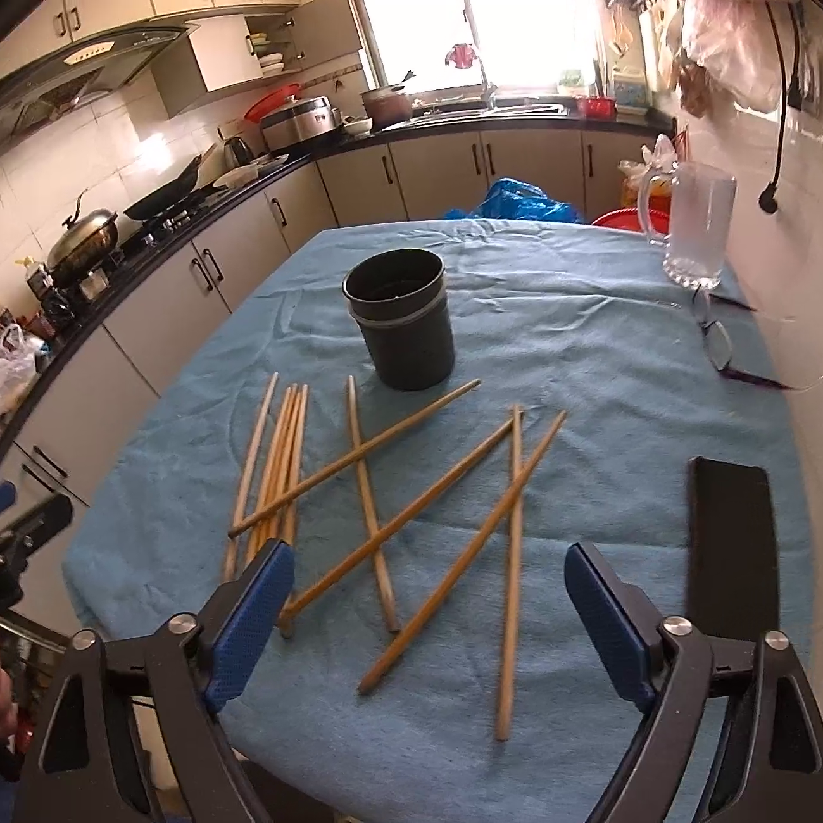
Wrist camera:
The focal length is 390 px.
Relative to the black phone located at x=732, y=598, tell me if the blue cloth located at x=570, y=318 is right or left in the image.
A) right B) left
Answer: B
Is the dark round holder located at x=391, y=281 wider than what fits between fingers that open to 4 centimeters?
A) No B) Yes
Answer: B
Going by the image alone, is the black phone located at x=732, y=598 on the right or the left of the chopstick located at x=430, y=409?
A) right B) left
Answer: A
